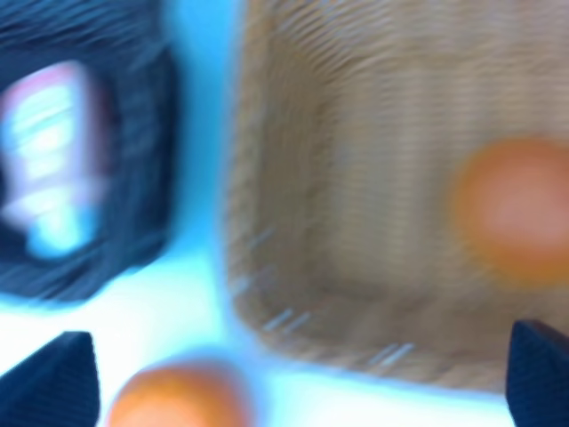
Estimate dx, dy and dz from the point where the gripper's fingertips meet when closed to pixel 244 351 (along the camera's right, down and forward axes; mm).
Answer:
(-26, 44, 177)

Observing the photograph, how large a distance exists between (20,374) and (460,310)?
0.730 feet

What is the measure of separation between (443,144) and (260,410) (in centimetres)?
17.2

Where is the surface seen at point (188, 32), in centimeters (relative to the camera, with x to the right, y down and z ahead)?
(-5.9, -11.4, 33.3)

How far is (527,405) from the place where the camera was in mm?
110

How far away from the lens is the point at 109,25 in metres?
0.33

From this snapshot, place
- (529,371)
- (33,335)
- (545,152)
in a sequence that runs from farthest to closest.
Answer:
(33,335)
(545,152)
(529,371)

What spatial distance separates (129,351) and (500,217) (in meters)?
0.21

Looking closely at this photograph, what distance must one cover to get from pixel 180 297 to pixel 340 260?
95 millimetres

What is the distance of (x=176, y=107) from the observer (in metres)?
0.32

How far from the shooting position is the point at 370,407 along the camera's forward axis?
279 millimetres

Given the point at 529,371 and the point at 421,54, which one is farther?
the point at 421,54

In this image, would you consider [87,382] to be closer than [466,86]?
Yes

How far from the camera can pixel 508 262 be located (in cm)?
26.7

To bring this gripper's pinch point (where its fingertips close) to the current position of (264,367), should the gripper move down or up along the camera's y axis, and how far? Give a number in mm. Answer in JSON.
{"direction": "down", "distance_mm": 51}

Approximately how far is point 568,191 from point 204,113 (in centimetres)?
20.2

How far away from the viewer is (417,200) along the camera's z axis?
283 mm

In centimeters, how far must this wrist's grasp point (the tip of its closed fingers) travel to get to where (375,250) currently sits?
17.1

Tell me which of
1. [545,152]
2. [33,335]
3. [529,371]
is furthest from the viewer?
[33,335]

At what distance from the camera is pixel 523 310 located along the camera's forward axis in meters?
0.26

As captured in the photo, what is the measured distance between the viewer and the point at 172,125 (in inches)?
12.60

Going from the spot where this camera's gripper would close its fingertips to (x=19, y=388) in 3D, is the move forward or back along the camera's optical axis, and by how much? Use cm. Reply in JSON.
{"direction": "back", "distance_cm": 2.8}

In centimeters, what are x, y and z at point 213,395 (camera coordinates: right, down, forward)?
(-3.7, 9.5, 28.9)

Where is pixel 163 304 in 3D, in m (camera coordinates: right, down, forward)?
(-0.069, 0.050, 0.310)

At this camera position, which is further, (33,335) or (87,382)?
(33,335)

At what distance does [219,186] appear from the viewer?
0.31m

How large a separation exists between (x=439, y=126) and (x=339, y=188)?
6.2 cm
